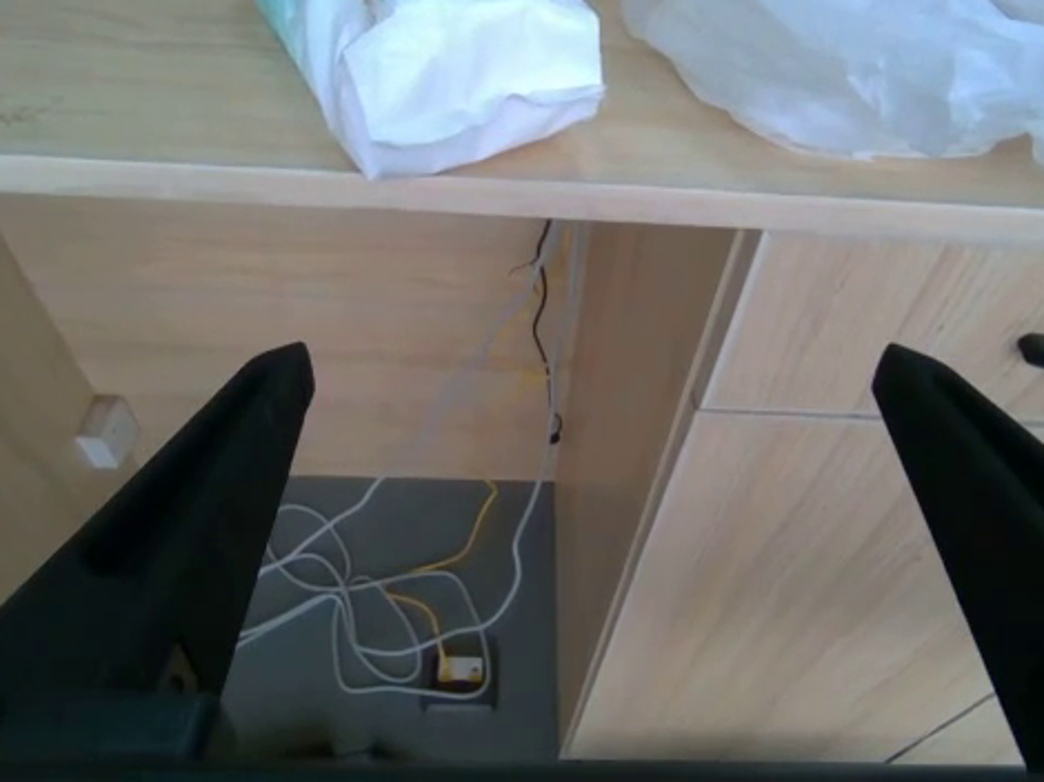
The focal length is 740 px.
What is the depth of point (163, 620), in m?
0.078
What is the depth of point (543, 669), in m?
1.138
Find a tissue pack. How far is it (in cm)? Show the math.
Position in the image: (436, 61)
Endpoints: (305, 81), (603, 81)
Size in pixels = 603 − 305 = 298 px
Actual size ≈ 12.2 cm
Distance from the camera = focal length × actual size / size in pixels = 740 × 12.2 / 298 = 30.3 cm
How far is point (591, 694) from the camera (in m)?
0.800
